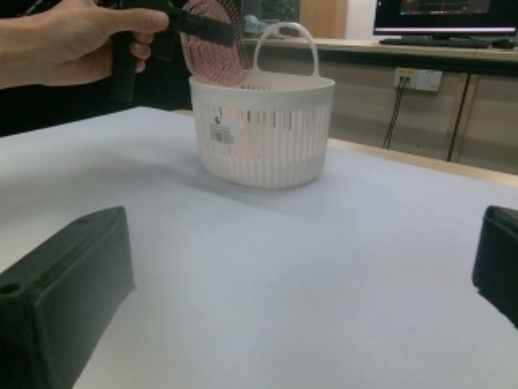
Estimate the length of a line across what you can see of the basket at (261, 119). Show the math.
Real size ~ 13.8 cm
Edges: (195, 116), (330, 99)
Size in pixels = sqrt((330 - 195)**2 + (116 - 99)**2) = 136 px
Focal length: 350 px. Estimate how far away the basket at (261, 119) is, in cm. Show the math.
Distance from the camera = focal length * real size / size in pixels = 350 * 13.8 / 136 = 35.5 cm
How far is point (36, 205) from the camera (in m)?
0.33
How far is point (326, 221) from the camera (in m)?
0.31
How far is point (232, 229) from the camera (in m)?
0.30
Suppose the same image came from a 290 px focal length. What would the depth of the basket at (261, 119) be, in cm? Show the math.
Distance from the camera = focal length * real size / size in pixels = 290 * 13.8 / 136 = 29.4 cm
